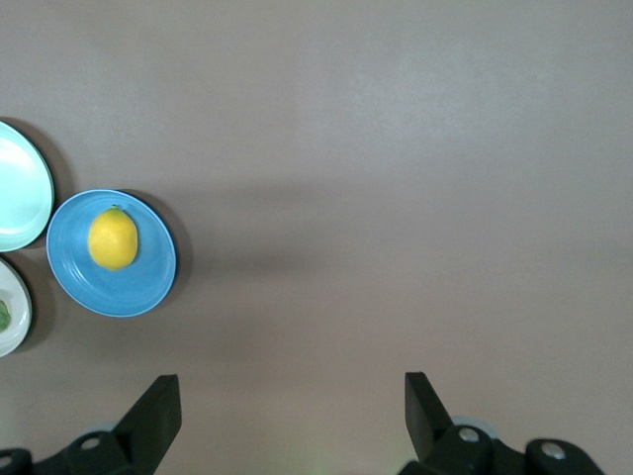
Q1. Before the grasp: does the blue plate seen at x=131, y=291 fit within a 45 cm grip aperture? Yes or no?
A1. Yes

